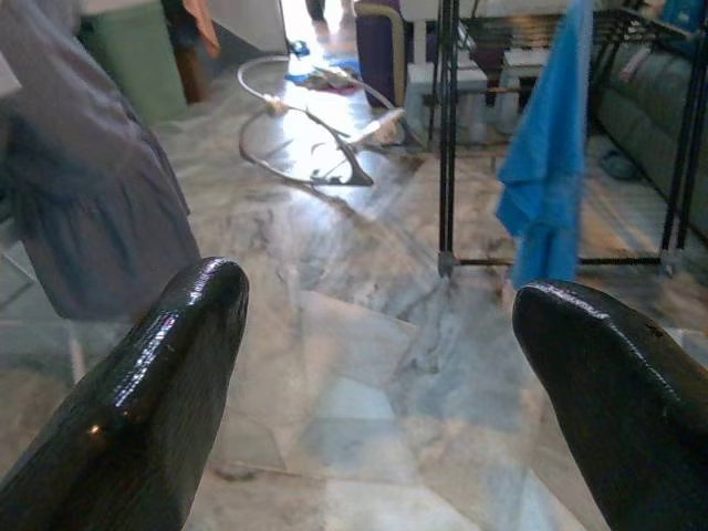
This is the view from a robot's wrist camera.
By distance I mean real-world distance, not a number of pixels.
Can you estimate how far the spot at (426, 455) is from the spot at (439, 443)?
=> 3.7 cm
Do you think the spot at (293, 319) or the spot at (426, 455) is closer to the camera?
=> the spot at (426, 455)
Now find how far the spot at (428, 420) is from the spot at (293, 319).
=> 43.4 cm
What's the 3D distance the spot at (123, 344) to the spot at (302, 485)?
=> 86.3 cm
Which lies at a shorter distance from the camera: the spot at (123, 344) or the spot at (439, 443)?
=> the spot at (123, 344)
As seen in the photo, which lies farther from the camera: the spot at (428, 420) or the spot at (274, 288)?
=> the spot at (274, 288)
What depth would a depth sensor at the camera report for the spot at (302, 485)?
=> 82.8 cm
